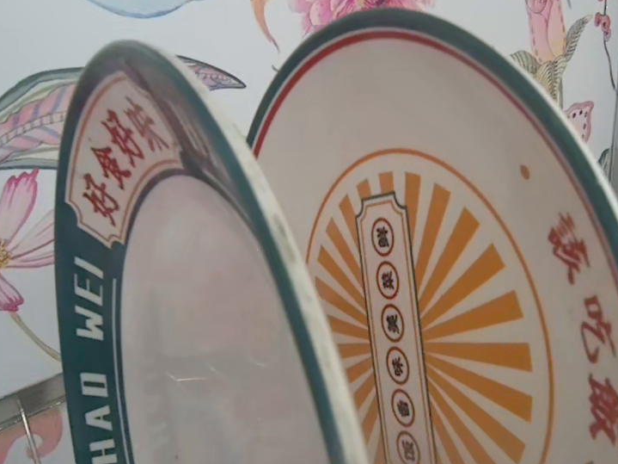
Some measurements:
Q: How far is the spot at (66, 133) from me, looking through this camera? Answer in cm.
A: 18.6 cm
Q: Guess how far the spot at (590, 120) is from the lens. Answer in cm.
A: 57.9 cm
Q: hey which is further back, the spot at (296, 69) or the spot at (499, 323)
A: The spot at (296, 69)
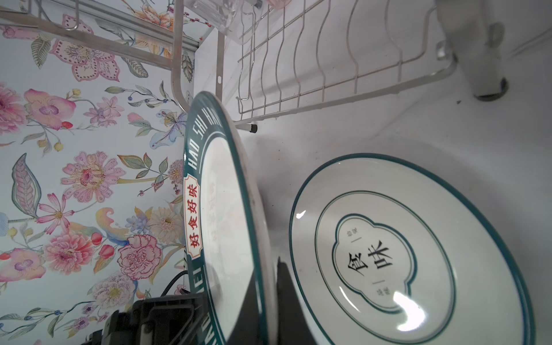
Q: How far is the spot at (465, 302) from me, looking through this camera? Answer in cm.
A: 14.6 cm
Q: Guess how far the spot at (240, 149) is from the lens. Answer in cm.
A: 7.9 cm
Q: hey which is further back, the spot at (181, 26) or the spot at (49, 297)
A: The spot at (49, 297)
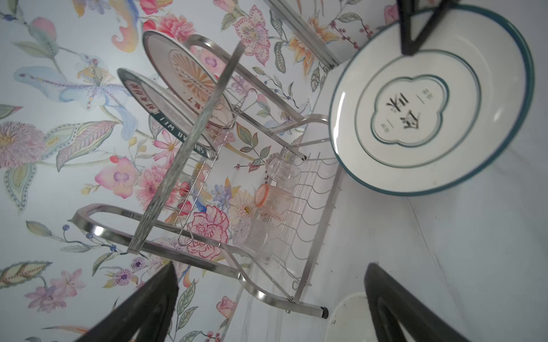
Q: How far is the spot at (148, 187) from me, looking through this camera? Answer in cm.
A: 52.8 cm
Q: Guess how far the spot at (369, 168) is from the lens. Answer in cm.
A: 26.9 cm
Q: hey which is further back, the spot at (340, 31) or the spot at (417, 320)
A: The spot at (340, 31)
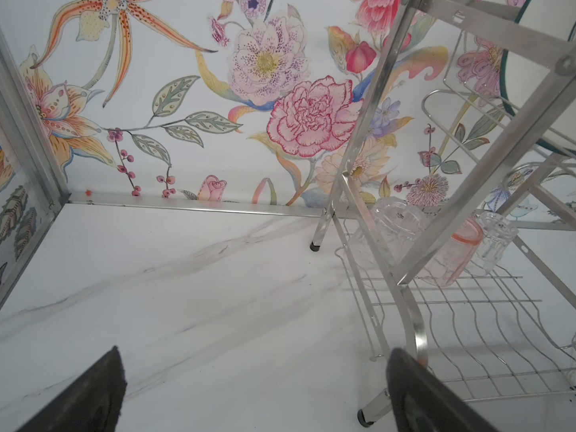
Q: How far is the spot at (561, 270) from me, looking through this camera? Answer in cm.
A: 58.2 cm
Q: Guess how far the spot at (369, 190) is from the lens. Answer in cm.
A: 58.0 cm
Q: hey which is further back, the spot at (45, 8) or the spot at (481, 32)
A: The spot at (45, 8)
